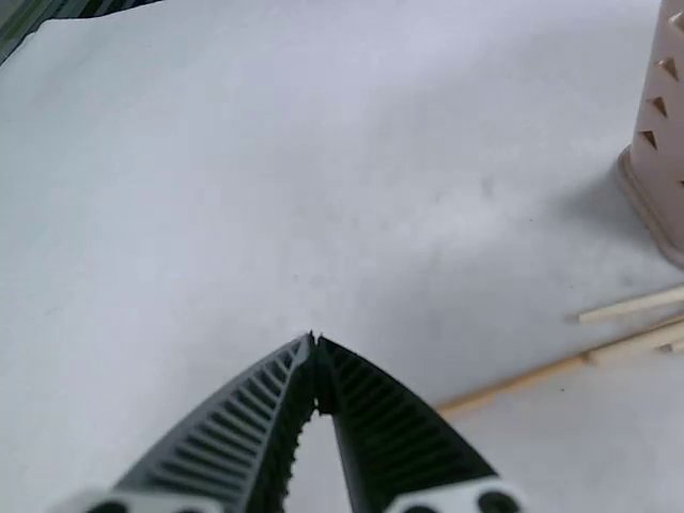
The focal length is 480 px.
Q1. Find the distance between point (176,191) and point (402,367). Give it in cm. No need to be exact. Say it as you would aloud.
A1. eighteen centimetres

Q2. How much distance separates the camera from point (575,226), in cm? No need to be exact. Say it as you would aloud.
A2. twenty centimetres

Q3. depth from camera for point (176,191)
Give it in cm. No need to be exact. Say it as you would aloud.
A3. twenty-nine centimetres

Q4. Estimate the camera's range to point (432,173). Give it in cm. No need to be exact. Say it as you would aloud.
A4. twenty-four centimetres

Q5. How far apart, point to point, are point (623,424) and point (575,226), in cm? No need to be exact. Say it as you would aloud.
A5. eight centimetres

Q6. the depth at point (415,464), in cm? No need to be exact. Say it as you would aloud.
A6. nine centimetres

